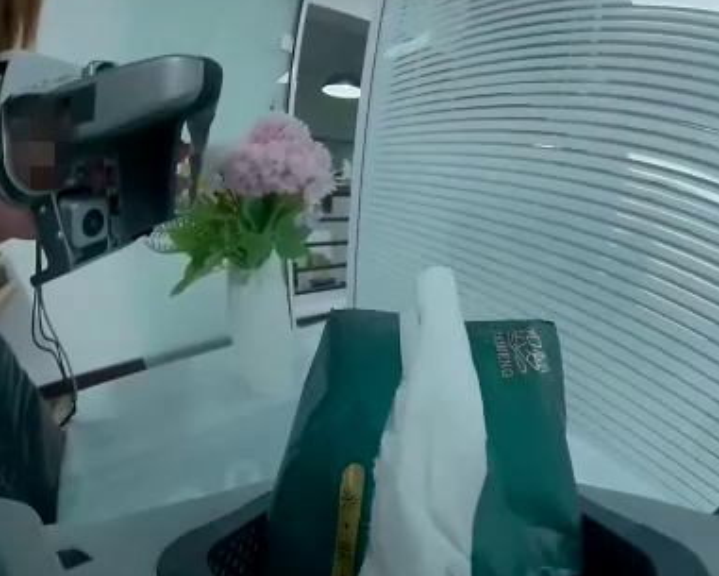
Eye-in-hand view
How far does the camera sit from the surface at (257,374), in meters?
The surface at (257,374) sits about 0.365 m away.

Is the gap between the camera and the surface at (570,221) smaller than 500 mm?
Yes

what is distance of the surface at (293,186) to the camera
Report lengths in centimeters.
24.7 cm.

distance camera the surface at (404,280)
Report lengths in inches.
The surface at (404,280) sits about 27.6 in away.

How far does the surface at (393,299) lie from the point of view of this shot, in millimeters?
Depth: 752 mm.

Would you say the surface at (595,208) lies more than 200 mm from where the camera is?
Yes

